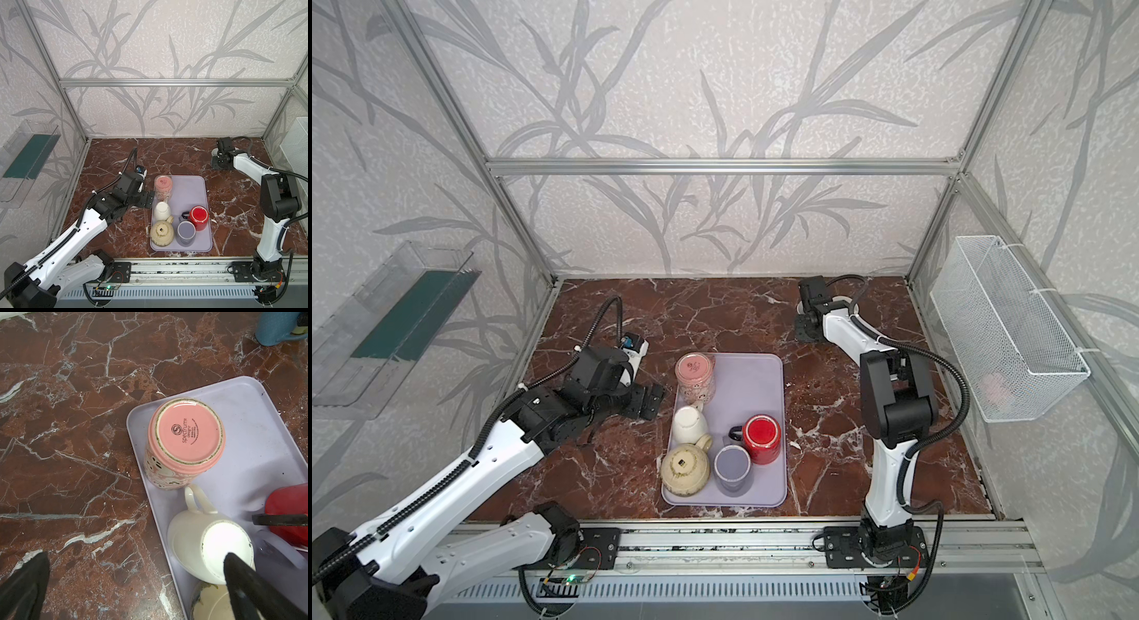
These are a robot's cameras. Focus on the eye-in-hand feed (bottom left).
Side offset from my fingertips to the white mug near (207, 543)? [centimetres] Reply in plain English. In the left-right direction, the white mug near (207, 543) is displaced from the claw by 7.0 cm to the right.
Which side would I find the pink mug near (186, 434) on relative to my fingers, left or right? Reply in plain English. The pink mug near (186, 434) is positioned to the gripper's right.
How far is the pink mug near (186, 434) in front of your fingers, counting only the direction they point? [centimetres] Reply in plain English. Measured along the approach axis, the fingertips are short of the pink mug near (186, 434) by 12.2 cm.
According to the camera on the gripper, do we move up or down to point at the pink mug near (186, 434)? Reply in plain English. From the wrist cam's viewpoint, getting the tool on the pink mug near (186, 434) means going up.
